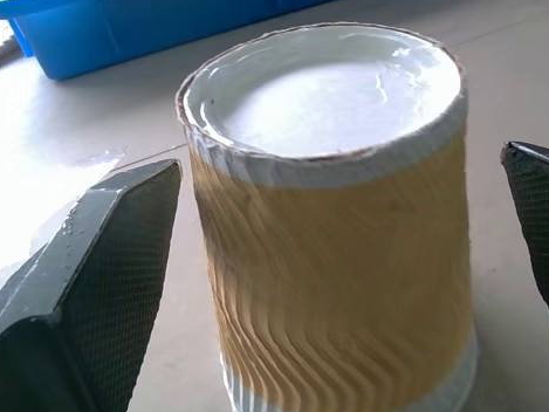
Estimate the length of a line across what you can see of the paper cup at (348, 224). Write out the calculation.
Real size ~ 5.3 cm
Edge pixels: (204, 231), (467, 220)
Apparent size = sqrt((467 - 204)**2 + (231 - 220)**2) = 263 px
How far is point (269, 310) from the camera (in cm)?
8.5
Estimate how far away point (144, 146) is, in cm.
23.4
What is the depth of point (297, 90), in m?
0.09
